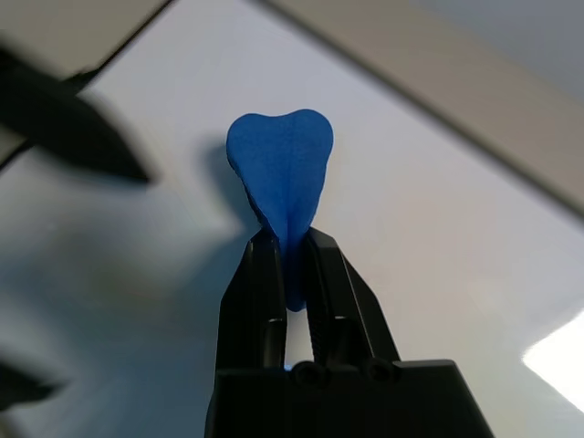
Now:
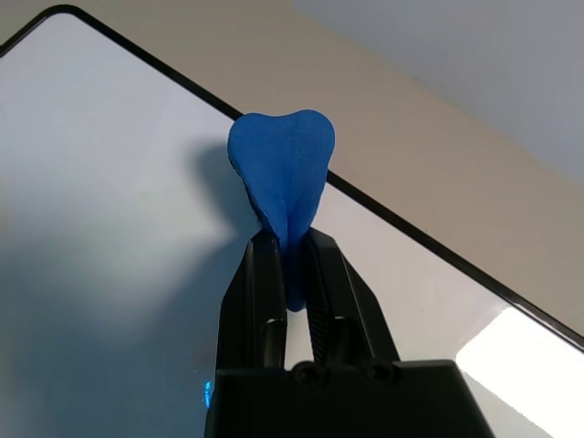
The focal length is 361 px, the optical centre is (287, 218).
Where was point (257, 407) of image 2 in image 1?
on the gripper
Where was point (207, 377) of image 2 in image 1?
hidden
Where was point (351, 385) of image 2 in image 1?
on the gripper
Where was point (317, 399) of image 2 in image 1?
on the gripper
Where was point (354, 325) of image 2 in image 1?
on the gripper
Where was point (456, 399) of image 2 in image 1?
on the gripper
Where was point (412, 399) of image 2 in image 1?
on the gripper
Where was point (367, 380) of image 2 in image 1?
on the gripper
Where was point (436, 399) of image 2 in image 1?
on the gripper
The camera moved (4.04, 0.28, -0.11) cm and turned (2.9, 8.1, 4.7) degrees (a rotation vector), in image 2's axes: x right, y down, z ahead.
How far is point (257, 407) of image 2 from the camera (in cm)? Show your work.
Same point in image 1: it moves with the camera, so can't triangulate
Depth ≈ 6.1 cm
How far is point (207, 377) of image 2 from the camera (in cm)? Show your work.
Same point in image 1: hidden, so can't triangulate
Depth ≈ 15.6 cm
